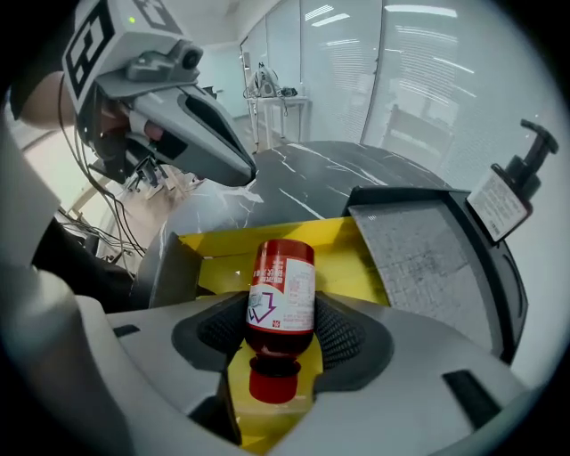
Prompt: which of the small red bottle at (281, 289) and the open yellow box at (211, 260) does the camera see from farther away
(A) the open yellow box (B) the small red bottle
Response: A

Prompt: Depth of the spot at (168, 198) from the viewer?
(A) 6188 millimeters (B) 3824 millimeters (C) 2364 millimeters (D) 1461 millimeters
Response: D

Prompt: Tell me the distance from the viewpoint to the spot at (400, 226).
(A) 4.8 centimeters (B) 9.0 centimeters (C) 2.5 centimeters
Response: B

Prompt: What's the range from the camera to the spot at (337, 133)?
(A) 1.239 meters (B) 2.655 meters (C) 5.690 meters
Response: A

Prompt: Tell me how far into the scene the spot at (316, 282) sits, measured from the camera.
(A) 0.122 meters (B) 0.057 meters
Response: A

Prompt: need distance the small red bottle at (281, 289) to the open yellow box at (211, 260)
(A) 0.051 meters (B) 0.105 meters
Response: B

